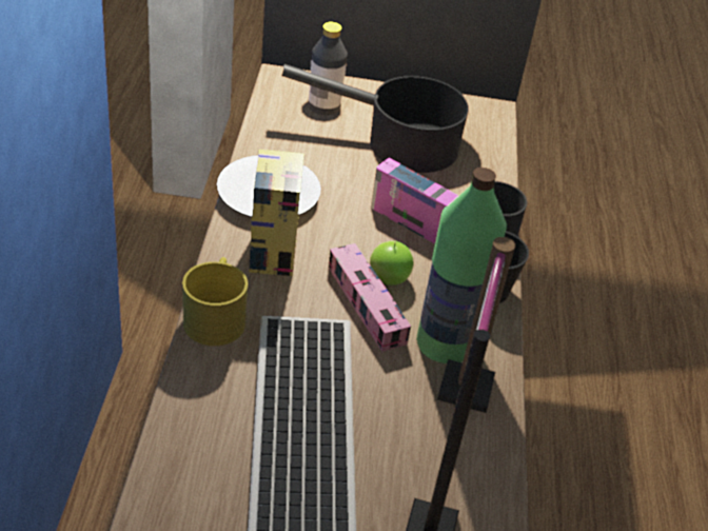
Of the box near x=410, y=199 and the pot near x=408, y=109, which one is farther from the camera?
The pot.

How much farther from the viewer is the bottle near x=328, y=67 than the spot at pixel x=312, y=491 (metres)?
0.59 metres.

Which is the far one, the spot at pixel x=283, y=487 or the spot at pixel x=467, y=135?
The spot at pixel x=467, y=135.

Say the depth of the spot at pixel x=96, y=176. (in metres)
2.17 metres.

Determine whether the spot at pixel x=433, y=215 is positioned at a distance of less than 4 metres from the camera. Yes or no?
Yes.

I'd like the distance from the camera to the spot at pixel x=75, y=165. (in metres)
2.01 metres.

